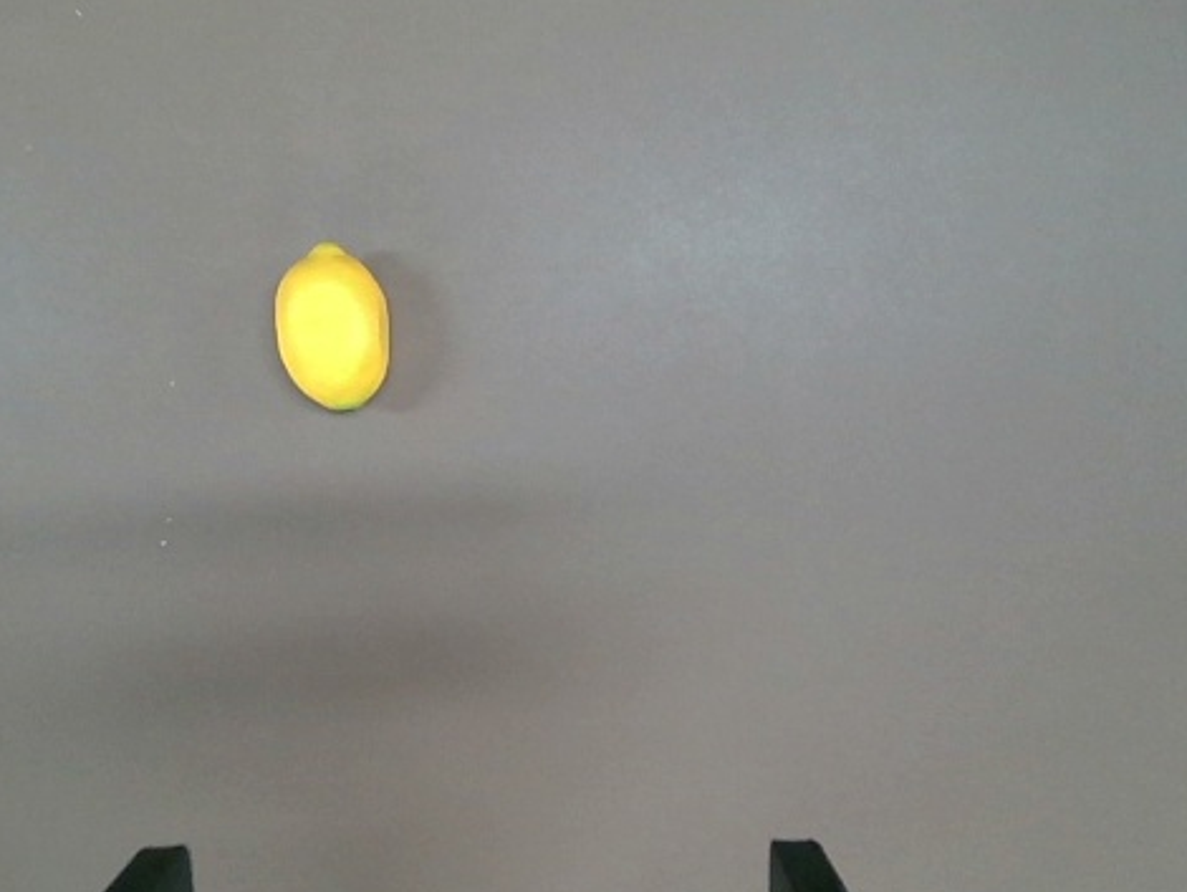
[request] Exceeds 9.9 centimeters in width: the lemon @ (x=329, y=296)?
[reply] no
